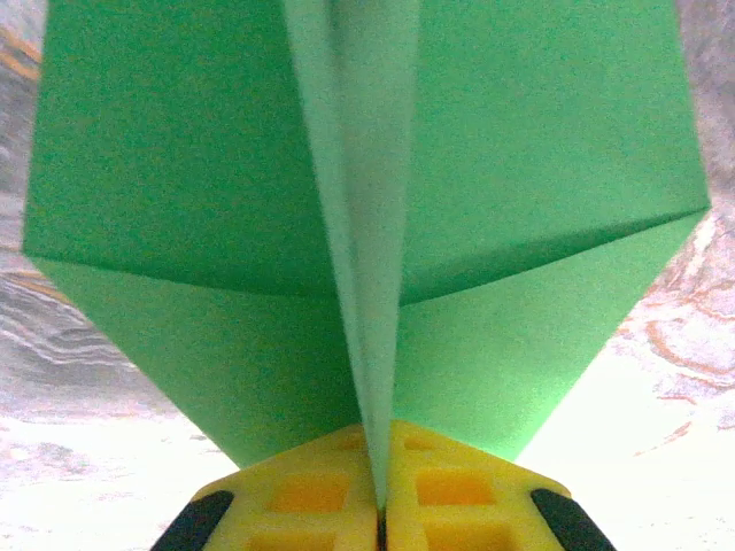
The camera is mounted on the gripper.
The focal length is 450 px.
Prompt: Is point column 435, row 402 less than 4 cm from the camera?
Response: No

Prompt: If I'm looking through this camera, how far away is the paper plane at column 231, row 172 (centimeters)? Number only.
Response: 6.8

Prompt: How long would a straight line from the paper plane at column 231, row 172 to point column 435, row 402 be (centimeters)? Number only.
Response: 5.5

Prompt: Estimate the distance that separates point column 161, row 480 and point column 152, row 203. [centimeters] Number only.
Response: 6.9

Prompt: How far is point column 314, row 301 from point column 4, row 362 (centimeters)? Number only.
Response: 6.2

